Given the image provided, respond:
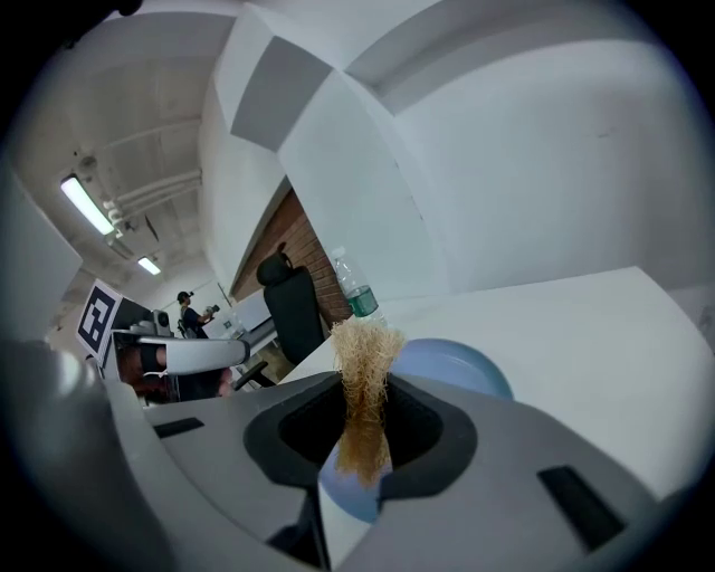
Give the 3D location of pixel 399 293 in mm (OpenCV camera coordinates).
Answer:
(122, 20, 535)

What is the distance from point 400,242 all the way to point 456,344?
12.12 inches

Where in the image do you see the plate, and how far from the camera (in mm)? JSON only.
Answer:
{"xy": [453, 365], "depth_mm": 211}

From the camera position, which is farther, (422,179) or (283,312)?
(283,312)

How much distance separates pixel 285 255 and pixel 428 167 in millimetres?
746

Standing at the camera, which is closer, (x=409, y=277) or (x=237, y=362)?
(x=237, y=362)

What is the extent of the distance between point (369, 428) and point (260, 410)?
74 mm

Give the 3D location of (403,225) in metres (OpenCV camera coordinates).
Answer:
(0.110, -0.161, 0.418)

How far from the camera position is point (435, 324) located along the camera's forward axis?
0.339 m

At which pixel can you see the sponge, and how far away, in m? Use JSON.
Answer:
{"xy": [362, 391], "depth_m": 0.095}

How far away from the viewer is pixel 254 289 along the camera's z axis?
2.391m

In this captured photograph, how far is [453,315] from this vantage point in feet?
1.094

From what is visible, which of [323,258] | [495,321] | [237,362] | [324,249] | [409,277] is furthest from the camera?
[323,258]

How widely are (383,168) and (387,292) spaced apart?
0.373 meters

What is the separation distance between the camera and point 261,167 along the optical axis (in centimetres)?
74.5

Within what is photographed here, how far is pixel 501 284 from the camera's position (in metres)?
0.333

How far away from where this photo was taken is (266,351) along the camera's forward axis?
2306 mm

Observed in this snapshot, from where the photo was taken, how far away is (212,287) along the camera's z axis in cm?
360.5

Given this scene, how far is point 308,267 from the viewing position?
1184mm
